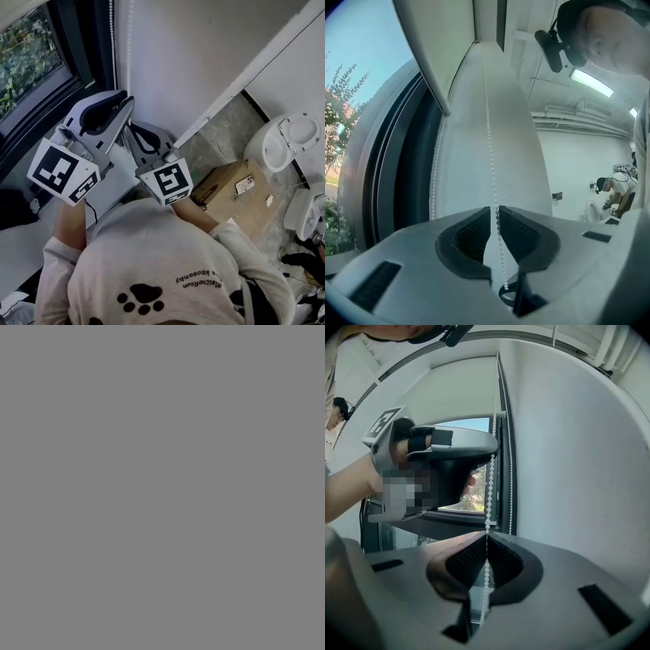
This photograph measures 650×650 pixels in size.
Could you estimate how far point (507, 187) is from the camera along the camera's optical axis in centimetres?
16.0

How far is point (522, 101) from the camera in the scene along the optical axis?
21.7 cm

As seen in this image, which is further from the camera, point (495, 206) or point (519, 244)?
point (495, 206)

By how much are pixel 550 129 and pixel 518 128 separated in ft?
7.51

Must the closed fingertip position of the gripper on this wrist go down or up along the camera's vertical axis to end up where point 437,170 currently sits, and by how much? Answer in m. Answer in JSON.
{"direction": "up", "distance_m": 0.037}

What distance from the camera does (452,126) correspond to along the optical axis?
0.21 m

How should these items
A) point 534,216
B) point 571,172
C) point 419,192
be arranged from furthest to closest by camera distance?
1. point 571,172
2. point 419,192
3. point 534,216

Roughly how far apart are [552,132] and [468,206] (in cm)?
247.9

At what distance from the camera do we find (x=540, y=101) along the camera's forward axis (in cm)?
155.8

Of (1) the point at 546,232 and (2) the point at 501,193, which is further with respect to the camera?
(2) the point at 501,193

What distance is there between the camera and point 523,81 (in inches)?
48.14

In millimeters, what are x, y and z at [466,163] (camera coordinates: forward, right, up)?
(179, -39, -3)

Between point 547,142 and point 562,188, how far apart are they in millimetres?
991

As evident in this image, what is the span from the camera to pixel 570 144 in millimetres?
1790

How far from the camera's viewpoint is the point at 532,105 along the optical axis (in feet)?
5.53

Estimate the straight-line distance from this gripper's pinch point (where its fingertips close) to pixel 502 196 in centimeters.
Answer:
4.8

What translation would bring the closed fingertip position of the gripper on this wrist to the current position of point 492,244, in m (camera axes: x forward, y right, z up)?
(0.022, -0.007, -0.085)

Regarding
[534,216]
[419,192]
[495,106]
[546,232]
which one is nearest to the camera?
[546,232]

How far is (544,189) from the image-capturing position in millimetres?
152

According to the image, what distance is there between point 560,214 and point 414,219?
6.887 feet

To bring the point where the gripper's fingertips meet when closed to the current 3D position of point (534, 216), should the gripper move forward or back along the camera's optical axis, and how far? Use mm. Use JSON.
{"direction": "back", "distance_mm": 36}

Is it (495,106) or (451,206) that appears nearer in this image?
(451,206)

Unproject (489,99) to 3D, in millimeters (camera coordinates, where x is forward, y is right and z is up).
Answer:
(225, 4, 164)

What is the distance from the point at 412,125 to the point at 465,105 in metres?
0.14

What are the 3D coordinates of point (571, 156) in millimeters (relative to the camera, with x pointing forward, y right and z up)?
(1694, 1861, 119)

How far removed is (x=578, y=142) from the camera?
5.889ft

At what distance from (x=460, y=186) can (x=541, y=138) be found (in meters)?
2.19
